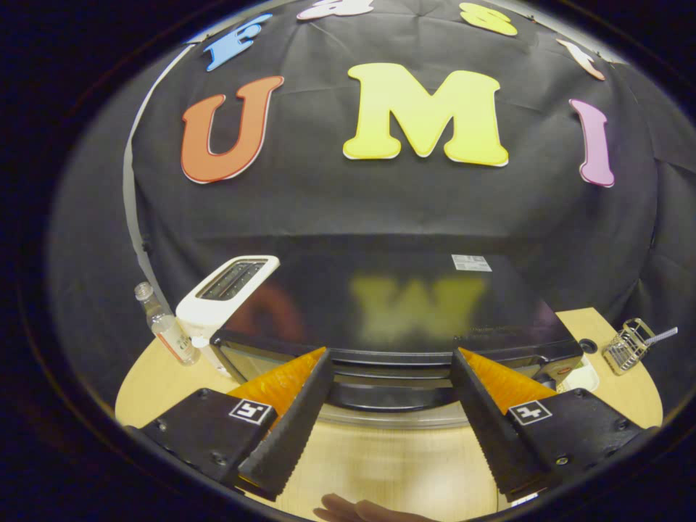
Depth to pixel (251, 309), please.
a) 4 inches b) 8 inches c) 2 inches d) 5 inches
b
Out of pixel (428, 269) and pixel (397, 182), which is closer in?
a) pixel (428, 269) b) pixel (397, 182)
a
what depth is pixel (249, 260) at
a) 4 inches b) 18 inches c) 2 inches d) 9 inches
b
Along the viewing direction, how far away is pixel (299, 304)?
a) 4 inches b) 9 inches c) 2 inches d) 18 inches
b
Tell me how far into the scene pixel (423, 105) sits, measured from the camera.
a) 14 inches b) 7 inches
a
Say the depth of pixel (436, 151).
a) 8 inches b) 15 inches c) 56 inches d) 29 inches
b
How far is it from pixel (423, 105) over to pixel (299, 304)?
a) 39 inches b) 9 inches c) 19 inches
c
